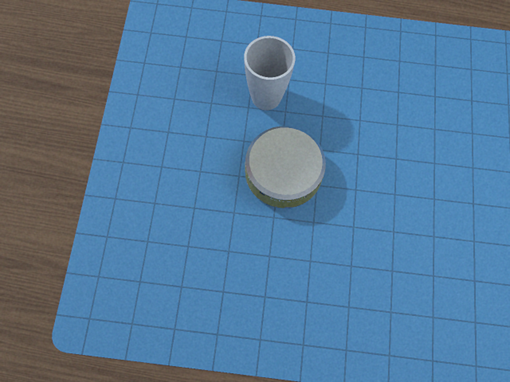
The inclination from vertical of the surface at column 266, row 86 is 4 degrees.
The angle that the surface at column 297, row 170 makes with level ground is 0 degrees.
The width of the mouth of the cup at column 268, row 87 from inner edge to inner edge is 4.8 cm.
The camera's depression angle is 69 degrees.
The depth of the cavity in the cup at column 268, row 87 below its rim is 7.8 cm.
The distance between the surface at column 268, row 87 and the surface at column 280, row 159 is 7.6 cm.
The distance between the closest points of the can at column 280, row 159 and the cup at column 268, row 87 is 3.2 cm.
